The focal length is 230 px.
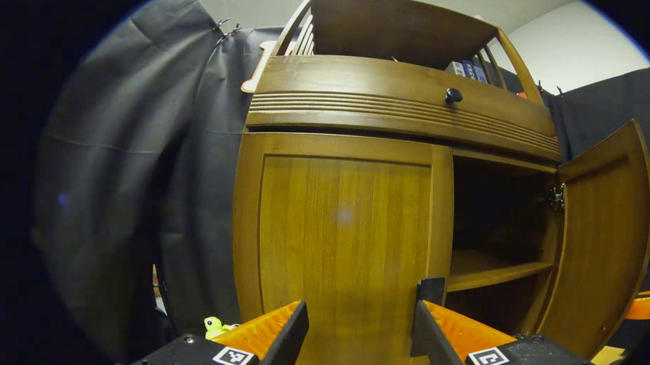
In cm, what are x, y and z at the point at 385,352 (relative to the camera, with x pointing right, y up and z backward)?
(6.5, -24.6, -20.0)

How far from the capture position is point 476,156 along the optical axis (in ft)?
0.826

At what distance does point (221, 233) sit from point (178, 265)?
17.2cm

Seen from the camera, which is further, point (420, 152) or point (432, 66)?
point (432, 66)

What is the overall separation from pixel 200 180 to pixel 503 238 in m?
0.809

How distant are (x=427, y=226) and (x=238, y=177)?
21.9 cm

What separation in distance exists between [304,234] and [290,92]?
7.64 inches

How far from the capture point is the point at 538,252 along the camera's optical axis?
0.263m

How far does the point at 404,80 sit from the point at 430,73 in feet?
0.169

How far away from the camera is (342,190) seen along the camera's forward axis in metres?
0.236

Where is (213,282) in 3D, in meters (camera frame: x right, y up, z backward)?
(-0.342, -0.315, -0.537)

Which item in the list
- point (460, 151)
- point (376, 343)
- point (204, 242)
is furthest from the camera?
point (204, 242)

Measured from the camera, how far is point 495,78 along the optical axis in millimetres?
431

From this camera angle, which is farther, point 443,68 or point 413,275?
point 443,68

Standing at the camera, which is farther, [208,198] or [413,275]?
[208,198]

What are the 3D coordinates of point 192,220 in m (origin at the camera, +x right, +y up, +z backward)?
(-0.379, -0.107, -0.542)

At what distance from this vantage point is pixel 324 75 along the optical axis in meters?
0.267

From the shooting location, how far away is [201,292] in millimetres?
511

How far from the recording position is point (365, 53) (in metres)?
0.615

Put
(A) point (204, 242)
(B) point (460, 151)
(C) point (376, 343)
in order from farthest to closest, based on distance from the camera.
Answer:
(A) point (204, 242)
(B) point (460, 151)
(C) point (376, 343)

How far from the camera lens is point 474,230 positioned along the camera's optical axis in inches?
19.63

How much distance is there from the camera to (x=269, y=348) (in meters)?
0.078

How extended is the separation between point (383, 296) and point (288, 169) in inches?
7.61
